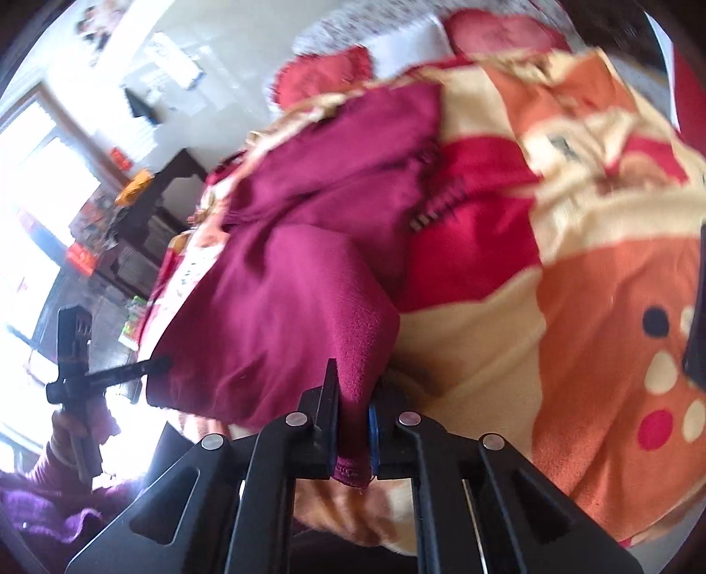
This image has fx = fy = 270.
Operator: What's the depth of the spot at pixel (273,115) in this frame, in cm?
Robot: Around 100.7 cm
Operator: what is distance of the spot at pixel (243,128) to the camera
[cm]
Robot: Around 137.7 cm
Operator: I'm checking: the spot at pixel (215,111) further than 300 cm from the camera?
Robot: No
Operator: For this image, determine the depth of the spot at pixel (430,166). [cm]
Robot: Around 25.3 cm
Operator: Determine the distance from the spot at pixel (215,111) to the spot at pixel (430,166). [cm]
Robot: Around 173.0 cm
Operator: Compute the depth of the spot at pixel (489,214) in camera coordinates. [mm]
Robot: Around 199 mm
